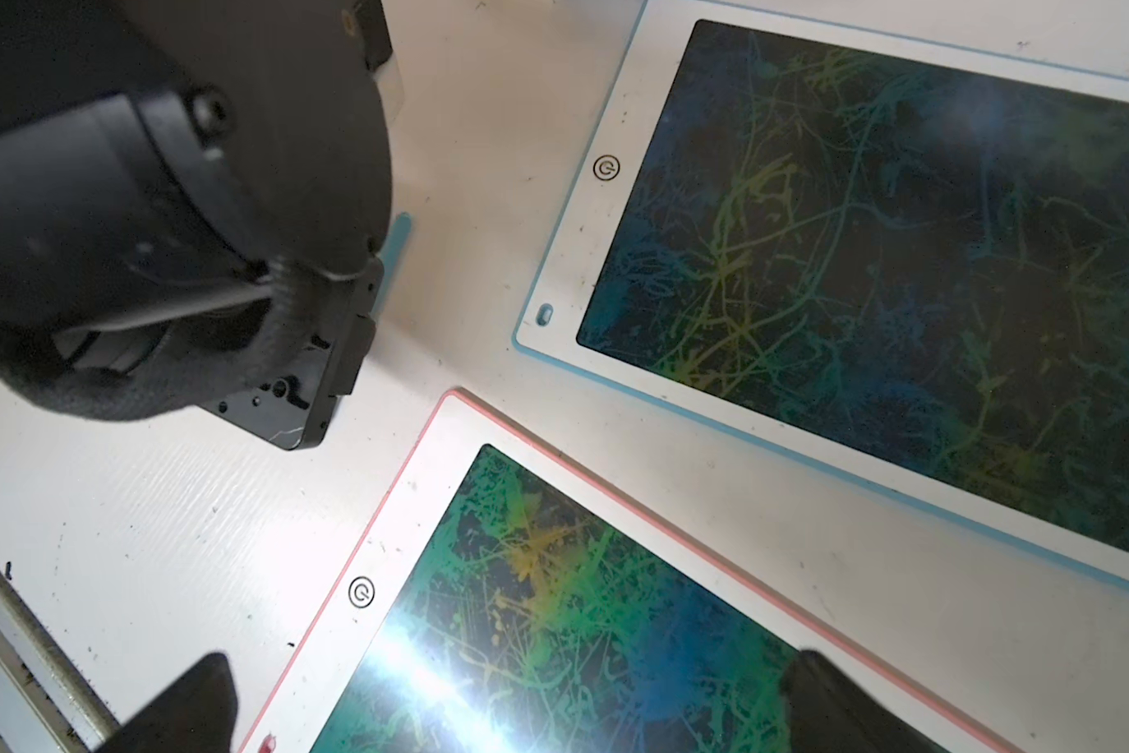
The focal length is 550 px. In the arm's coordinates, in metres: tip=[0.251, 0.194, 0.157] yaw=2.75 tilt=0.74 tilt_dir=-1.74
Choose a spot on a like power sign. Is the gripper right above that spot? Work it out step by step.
Like power sign: pixel (362, 594)
Where the gripper would land: (562, 598)
Error right in the image ≈ -0.090 m
Error up in the image ≈ -0.002 m
Image right, in the arm's axes = (cos(yaw), sin(yaw)) = (cos(2.75), sin(2.75)) = (-0.924, 0.382)
Image up, in the arm's axes = (-sin(yaw), cos(yaw)) = (-0.382, -0.924)
Move = error right * image right + error up * image up = -0.090 * (-0.924, 0.382) + (-0.002) * (-0.382, -0.924) = (0.084, -0.033) m
Target = tip + move = (0.251, 0.194) + (0.084, -0.033) = (0.335, 0.161) m
Distance to move = sqrt(0.084^2 + (-0.033)^2) = 0.090 m
Lined up (within 0.02 m)? 0.090 >= 0.02, so no
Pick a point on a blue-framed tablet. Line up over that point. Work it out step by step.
Blue-framed tablet: pixel (896, 302)
Where the gripper would land: (562, 598)
Error right in the image ≈ 0.140 m
Error up in the image ≈ 0.113 m
Image right, in the arm's axes = (cos(yaw), sin(yaw)) = (cos(2.75), sin(2.75)) = (-0.924, 0.382)
Image up, in the arm's axes = (-sin(yaw), cos(yaw)) = (-0.382, -0.924)
Move = error right * image right + error up * image up = 0.140 * (-0.924, 0.382) + 0.113 * (-0.382, -0.924) = (-0.173, -0.051) m
Target = tip + move = (0.251, 0.194) + (-0.173, -0.051) = (0.078, 0.143) m
Distance to move = sqrt((-0.173)^2 + (-0.051)^2) = 0.180 m
Lined up before moving (within 0.02 m)? 0.180 >= 0.02, so no
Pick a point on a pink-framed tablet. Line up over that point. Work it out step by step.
Pink-framed tablet: pixel (554, 658)
Where the gripper would land: (562, 598)
Error right in the image ≈ -0.004 m
Error up in the image ≈ -0.022 m
Image right, in the arm's axes = (cos(yaw), sin(yaw)) = (cos(2.75), sin(2.75)) = (-0.924, 0.382)
Image up, in the arm's axes = (-sin(yaw), cos(yaw)) = (-0.382, -0.924)
Move = error right * image right + error up * image up = -0.004 * (-0.924, 0.382) + (-0.022) * (-0.382, -0.924) = (0.012, 0.019) m
Target = tip + move = (0.251, 0.194) + (0.012, 0.019) = (0.263, 0.213) m
Distance to move = sqrt(0.012^2 + 0.019^2) = 0.022 m
Lined up before moving (within 0.02 m)? 0.022 >= 0.02, so no
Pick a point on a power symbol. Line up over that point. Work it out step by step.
Power symbol: pixel (604, 168)
Where the gripper would land: (562, 598)
Error right in the image ≈ 0.023 m
Error up in the image ≈ 0.185 m
Image right, in the arm's axes = (cos(yaw), sin(yaw)) = (cos(2.75), sin(2.75)) = (-0.924, 0.382)
Image up, in the arm's axes = (-sin(yaw), cos(yaw)) = (-0.382, -0.924)
Move = error right * image right + error up * image up = 0.023 * (-0.924, 0.382) + 0.185 * (-0.382, -0.924) = (-0.092, -0.162) m
Target = tip + move = (0.251, 0.194) + (-0.092, -0.162) = (0.159, 0.032) m
Distance to move = sqrt((-0.092)^2 + (-0.162)^2) = 0.186 m
Lined up before moving (within 0.02 m)? 0.186 >= 0.02, so no
